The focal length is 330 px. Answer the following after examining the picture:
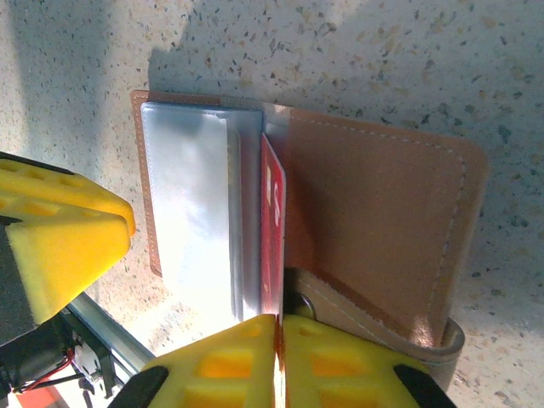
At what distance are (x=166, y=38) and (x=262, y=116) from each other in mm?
65

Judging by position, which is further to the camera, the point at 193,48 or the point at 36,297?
the point at 193,48

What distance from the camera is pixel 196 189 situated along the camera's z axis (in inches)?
5.42

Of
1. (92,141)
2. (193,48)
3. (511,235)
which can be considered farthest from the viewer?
(92,141)

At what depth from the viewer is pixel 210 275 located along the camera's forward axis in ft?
0.485

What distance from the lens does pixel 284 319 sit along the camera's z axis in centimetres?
8.4

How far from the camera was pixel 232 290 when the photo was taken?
141 millimetres

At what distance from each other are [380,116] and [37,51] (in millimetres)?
249

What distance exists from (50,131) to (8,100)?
0.279ft

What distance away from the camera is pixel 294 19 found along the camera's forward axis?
0.105 m

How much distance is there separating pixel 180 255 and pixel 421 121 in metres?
0.119

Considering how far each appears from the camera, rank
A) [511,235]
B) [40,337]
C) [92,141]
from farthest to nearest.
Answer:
[40,337] → [92,141] → [511,235]

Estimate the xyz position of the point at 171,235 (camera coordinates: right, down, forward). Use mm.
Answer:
(-48, 15, 160)

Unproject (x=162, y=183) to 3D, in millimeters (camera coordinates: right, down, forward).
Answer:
(-50, -9, 153)

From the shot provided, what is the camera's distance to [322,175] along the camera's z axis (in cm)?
10.8

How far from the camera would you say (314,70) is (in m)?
0.106

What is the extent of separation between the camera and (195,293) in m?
0.160

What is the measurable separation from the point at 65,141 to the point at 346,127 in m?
0.227

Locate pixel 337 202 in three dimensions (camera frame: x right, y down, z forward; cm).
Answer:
(2.1, 0.0, 10.6)

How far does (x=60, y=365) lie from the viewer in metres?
0.358

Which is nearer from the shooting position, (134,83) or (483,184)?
(483,184)

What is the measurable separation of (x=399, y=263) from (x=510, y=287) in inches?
1.13

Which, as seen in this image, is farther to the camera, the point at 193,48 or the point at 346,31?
the point at 193,48
